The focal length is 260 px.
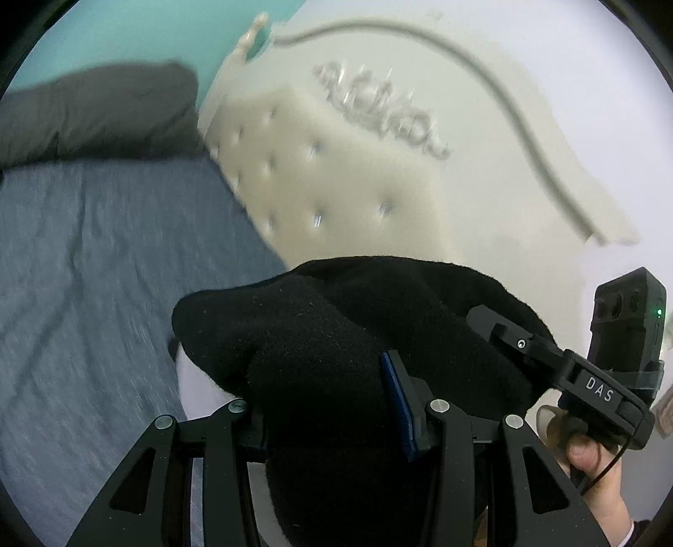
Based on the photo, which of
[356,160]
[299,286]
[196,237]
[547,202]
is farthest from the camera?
[196,237]

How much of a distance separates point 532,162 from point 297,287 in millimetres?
370

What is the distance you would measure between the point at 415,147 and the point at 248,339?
0.392 m

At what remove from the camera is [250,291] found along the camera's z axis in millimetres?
134

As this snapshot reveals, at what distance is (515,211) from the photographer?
0.293 m

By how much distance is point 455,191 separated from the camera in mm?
341

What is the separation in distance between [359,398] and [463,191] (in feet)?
1.160

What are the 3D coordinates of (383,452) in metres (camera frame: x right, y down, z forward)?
(0.016, 0.058, 0.078)

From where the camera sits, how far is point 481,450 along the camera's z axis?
6.3 centimetres

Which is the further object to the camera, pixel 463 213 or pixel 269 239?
pixel 269 239

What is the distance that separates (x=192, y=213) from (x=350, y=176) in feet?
1.171

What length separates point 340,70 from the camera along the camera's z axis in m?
0.408

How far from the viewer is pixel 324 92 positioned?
441 millimetres

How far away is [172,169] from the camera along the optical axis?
54.4cm

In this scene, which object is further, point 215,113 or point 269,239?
point 215,113

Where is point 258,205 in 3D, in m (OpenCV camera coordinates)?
(-0.193, -0.201, 0.585)

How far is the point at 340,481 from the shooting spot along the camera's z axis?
0.072m
